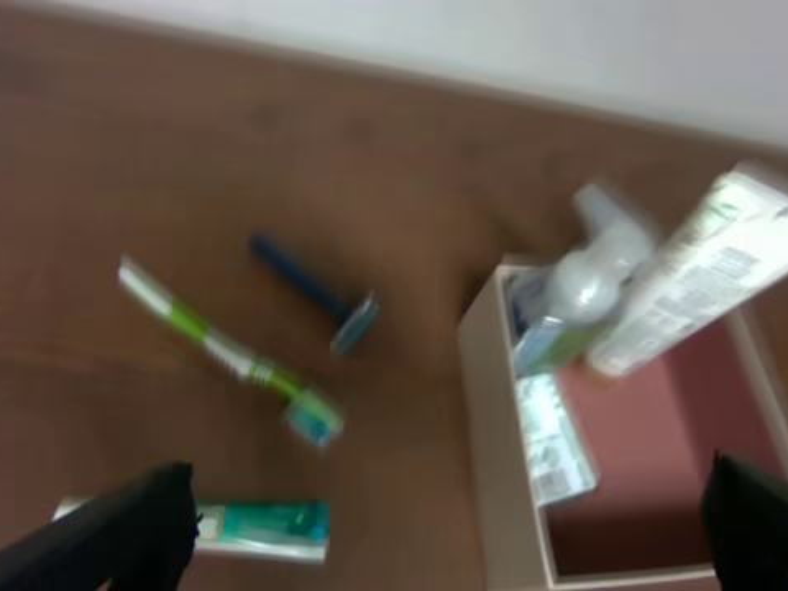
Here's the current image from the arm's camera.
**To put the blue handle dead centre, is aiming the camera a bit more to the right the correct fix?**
no

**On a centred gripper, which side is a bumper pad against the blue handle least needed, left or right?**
right

